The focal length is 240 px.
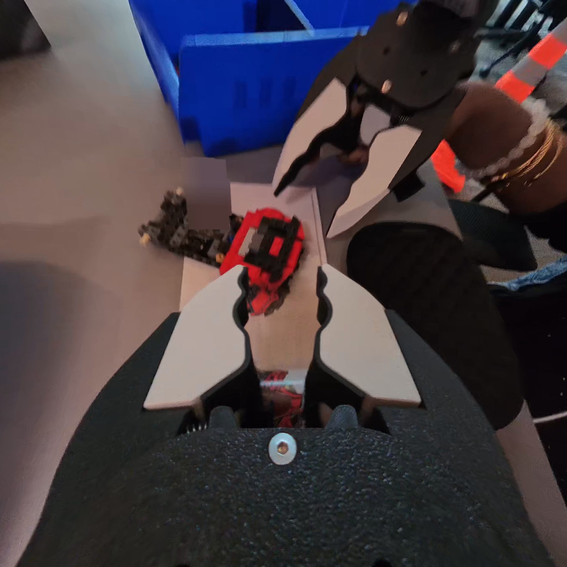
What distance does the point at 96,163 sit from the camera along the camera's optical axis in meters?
0.23

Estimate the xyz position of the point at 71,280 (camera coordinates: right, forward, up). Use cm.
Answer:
(-16.6, 18.6, 0.2)

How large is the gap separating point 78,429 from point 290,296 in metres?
0.16

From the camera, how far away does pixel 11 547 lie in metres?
0.13

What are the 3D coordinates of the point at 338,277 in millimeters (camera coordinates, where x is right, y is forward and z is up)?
(26, 113, 3)

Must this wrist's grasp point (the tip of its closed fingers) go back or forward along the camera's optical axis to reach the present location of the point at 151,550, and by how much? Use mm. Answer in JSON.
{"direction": "back", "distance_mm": 106}

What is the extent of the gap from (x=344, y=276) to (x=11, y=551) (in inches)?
8.99

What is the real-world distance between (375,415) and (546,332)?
0.27 meters

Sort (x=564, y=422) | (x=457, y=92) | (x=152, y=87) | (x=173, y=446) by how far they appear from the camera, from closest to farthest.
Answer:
(x=173, y=446), (x=457, y=92), (x=564, y=422), (x=152, y=87)

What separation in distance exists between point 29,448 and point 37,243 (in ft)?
0.49

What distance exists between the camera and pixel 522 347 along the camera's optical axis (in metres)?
0.22

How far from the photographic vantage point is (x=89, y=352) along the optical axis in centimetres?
16.9

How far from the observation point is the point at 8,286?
0.18 m

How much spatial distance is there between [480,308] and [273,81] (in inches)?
10.36

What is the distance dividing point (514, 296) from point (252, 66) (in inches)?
13.52

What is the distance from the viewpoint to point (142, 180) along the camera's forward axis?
0.23 meters

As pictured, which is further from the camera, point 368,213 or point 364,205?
point 368,213

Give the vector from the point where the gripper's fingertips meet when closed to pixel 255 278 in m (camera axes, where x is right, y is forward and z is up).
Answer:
(-0.021, 0.033, -0.005)

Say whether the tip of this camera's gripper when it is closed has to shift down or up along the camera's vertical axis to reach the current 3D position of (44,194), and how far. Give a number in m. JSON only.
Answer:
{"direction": "up", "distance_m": 0.070}

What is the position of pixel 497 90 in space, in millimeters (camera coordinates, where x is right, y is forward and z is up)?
(179, 199, 162)

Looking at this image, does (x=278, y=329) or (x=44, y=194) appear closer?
(x=278, y=329)

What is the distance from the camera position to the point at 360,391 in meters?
0.06

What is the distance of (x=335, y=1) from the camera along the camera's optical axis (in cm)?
32.5

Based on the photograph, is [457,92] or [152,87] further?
[152,87]

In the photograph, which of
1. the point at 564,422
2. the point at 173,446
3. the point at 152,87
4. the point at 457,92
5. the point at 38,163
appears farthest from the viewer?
the point at 152,87

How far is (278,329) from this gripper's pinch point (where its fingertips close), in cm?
6.6

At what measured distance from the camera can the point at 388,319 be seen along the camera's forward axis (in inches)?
3.47
